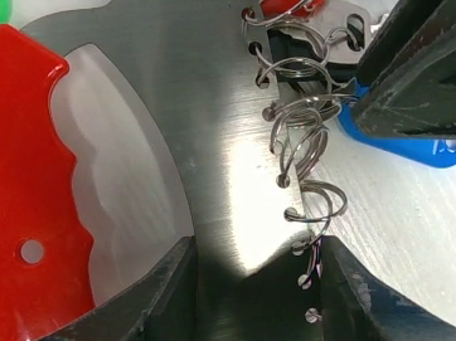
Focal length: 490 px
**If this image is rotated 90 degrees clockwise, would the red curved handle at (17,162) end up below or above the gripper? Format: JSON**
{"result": "above"}

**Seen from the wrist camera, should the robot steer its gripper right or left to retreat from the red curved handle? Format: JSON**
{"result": "right"}

